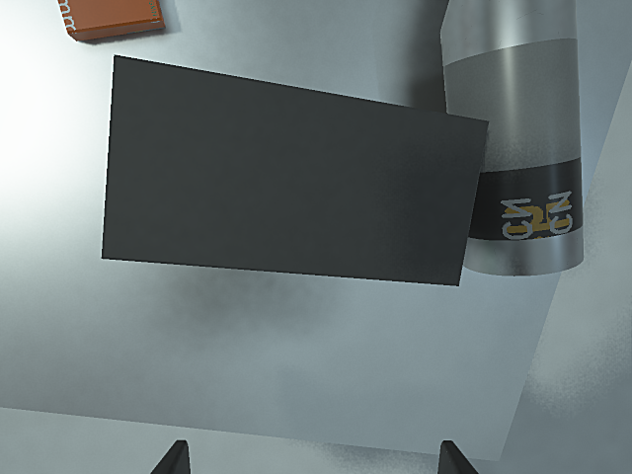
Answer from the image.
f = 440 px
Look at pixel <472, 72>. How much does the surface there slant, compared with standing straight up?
25°
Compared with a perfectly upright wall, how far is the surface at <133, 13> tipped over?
90°
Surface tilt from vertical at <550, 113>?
86°
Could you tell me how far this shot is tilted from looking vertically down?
16°
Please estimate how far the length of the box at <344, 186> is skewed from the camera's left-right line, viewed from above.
8°
